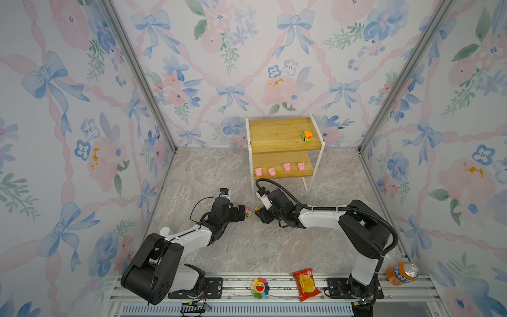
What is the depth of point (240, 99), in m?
1.011
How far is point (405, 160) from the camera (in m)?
0.899
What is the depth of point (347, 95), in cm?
98.9
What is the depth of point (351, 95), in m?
0.986
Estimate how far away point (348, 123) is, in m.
1.114
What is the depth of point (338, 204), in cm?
98.6
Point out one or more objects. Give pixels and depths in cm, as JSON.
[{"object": "green orange toy truck", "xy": [306, 135], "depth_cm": 76.7}]
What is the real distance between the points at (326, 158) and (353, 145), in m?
0.227
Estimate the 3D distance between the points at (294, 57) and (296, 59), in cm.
1.5
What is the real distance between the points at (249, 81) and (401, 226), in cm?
99.5
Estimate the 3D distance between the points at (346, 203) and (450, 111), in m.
0.531
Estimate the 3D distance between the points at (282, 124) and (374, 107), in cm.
55.3
